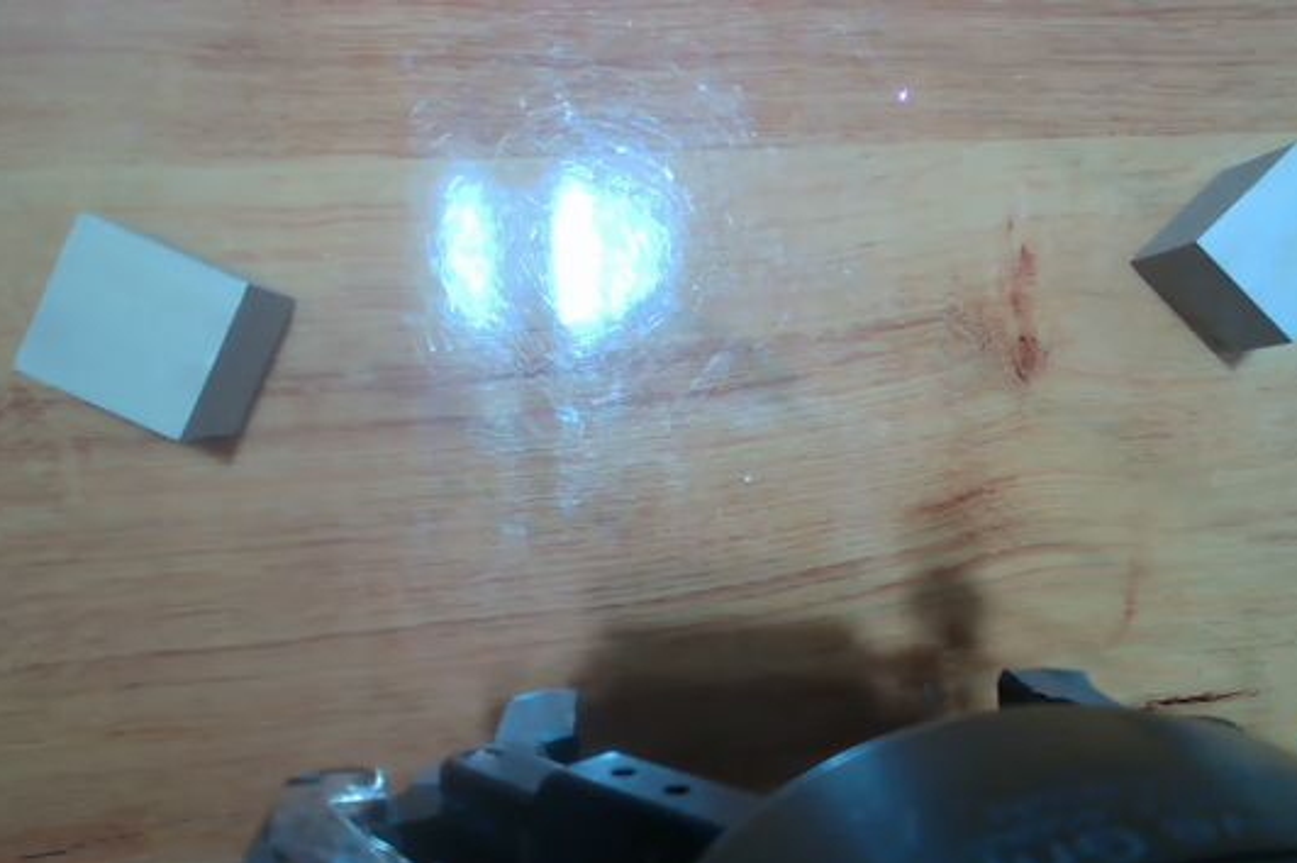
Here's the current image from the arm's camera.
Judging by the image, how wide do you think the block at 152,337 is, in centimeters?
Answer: 8.0
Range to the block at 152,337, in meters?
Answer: 0.366
